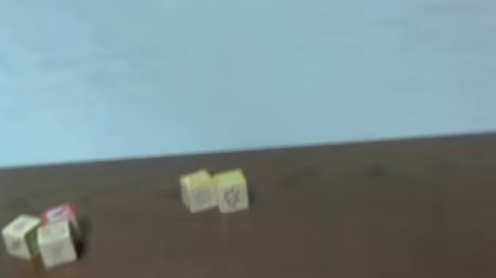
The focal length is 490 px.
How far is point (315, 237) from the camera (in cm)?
43.9
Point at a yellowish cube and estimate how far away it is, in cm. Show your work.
Position in the image: (232, 180)
Edges: (228, 171), (235, 211)
Size in pixels = √((235 − 228)² + (211 − 171)²) = 41 px
Physical size ≈ 4.1 cm
Distance from the camera = focal length × physical size / size in pixels = 490 × 4.1 / 41 = 49.0 cm
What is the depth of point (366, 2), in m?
0.521
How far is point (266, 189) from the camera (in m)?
0.529
